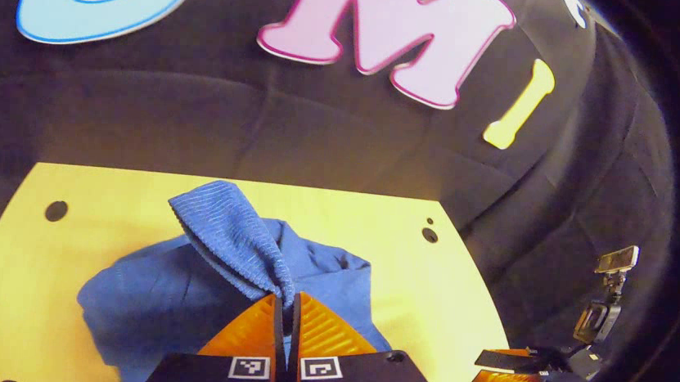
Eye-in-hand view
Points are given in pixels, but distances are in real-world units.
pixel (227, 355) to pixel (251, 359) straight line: 0.6 inches
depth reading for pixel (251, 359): 2.5 inches
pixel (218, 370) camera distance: 2.2 inches
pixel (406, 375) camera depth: 2.3 inches
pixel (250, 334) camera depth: 3.4 inches
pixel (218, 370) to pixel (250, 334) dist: 1.3 inches
